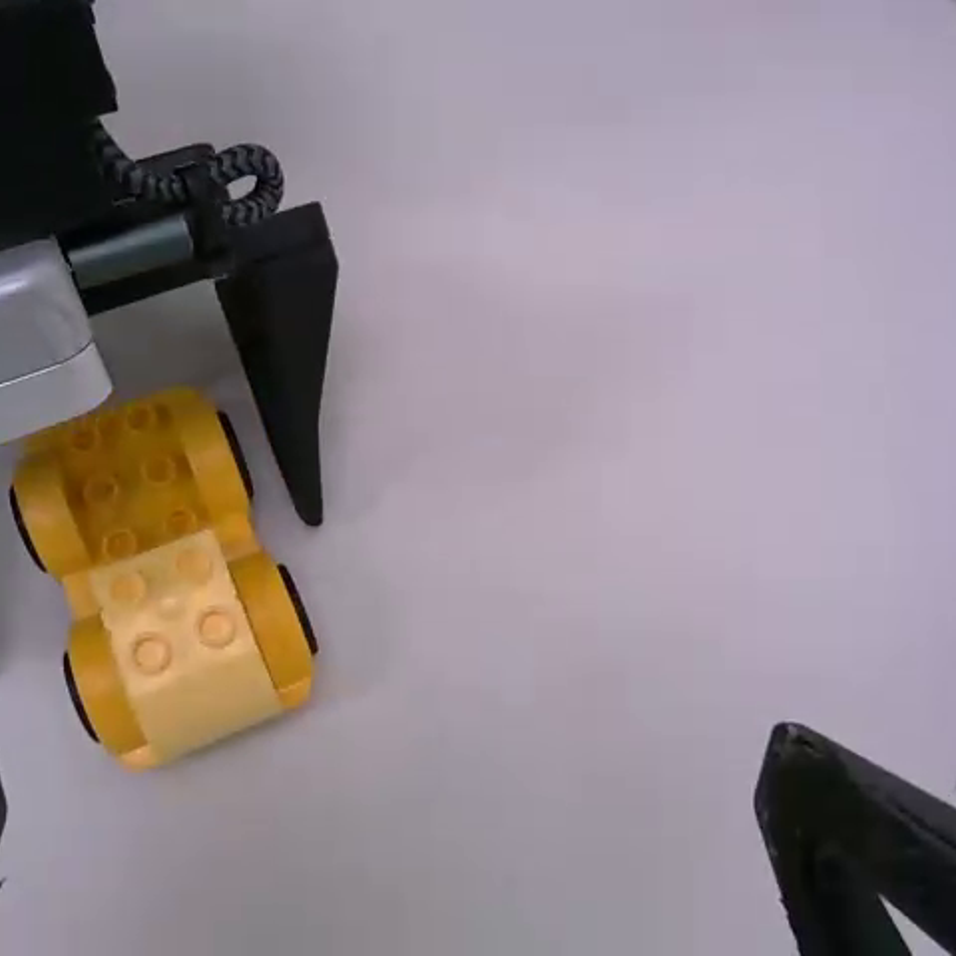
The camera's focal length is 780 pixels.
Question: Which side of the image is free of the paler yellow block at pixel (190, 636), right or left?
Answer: Right

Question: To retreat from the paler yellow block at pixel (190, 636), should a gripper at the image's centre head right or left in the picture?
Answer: Right

